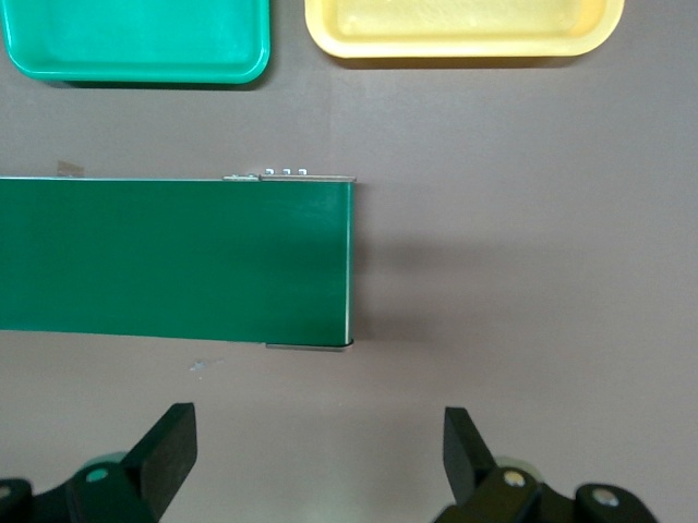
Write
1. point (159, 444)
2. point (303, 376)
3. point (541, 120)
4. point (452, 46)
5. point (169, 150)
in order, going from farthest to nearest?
point (303, 376) → point (169, 150) → point (541, 120) → point (452, 46) → point (159, 444)

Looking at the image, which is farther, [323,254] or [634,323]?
[634,323]

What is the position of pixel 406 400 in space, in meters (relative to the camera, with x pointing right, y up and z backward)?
(0.062, -0.156, -0.478)

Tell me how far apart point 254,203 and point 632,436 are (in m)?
0.478

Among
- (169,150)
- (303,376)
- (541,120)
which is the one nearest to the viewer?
(541,120)

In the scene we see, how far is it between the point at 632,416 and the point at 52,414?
68.6cm

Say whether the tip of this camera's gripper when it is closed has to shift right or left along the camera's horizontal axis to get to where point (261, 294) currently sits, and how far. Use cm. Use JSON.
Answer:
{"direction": "left", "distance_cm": 7.2}

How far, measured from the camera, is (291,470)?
0.514m

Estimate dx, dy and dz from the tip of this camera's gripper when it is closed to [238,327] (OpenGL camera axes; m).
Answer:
(-0.095, 0.000, -0.231)

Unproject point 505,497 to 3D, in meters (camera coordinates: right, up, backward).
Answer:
(0.036, -0.055, -0.097)

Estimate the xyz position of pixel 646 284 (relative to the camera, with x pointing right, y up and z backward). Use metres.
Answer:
(0.299, -0.022, -0.425)

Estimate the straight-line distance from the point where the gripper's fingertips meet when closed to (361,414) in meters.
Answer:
0.344

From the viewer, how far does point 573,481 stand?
48.6 centimetres

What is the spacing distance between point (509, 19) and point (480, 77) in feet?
0.177

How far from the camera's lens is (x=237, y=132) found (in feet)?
1.383

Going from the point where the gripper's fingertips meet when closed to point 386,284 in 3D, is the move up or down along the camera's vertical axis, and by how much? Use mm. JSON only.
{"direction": "up", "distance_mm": 37}

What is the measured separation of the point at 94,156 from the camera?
43.9cm

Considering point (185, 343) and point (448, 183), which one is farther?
point (185, 343)

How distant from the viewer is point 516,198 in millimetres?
415

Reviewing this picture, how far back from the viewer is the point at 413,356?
1.524 ft

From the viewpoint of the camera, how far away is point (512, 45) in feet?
1.179

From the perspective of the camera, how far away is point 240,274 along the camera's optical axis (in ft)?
1.256

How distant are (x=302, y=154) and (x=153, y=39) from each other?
0.590 feet

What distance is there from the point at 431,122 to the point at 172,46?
260mm

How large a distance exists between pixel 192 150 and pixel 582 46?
373 mm

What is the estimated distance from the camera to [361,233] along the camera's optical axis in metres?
0.436

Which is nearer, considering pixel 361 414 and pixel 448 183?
pixel 448 183
